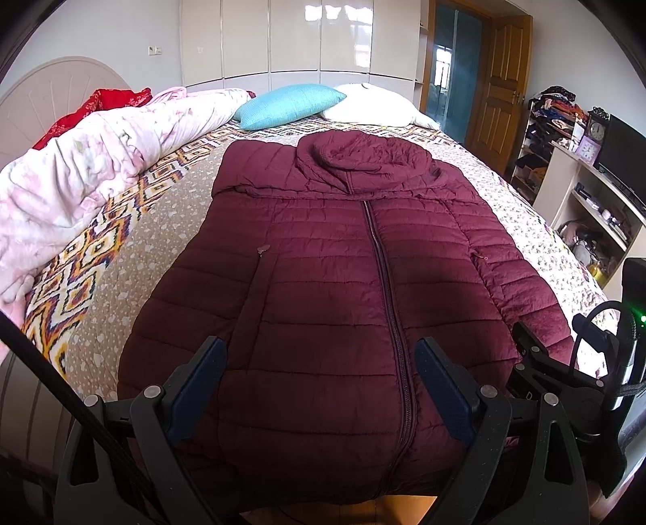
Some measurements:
Along the viewing direction, how far away is point (393, 348)? [cm]
About 20.4 cm.
Please tell me the depth of point (168, 331) as seen from the camera. [cm]
About 19.8 cm.
From the camera's viewpoint, is point (230, 282) closer in than point (374, 83)? Reply YES or NO.
YES.
Report the point-to-point distance between point (168, 331) and point (393, 348). [cm]
About 20.9 cm.
What distance separates point (293, 353) from point (411, 353)? [cm]
About 10.2 cm.
Does point (293, 353) sit beyond the 10 cm mark from the camera? Reply YES or NO.
YES.
point (411, 353) further than 40 cm from cam
Reply YES or NO.
NO.
Work out how far point (389, 423) is from the camera's viewpoint. [cm]
About 16.1 cm.
